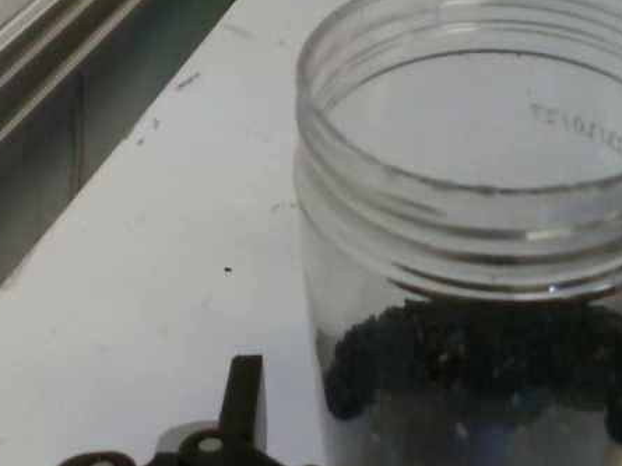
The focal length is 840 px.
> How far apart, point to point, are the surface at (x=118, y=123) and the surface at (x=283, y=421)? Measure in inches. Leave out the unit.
21.2
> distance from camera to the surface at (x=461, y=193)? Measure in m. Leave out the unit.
0.113
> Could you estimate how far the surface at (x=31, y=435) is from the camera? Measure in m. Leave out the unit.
0.299
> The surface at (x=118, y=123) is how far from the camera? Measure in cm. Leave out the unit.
77.8
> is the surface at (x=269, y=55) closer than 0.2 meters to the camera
Nope
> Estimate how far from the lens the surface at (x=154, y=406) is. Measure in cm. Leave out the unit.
30.4
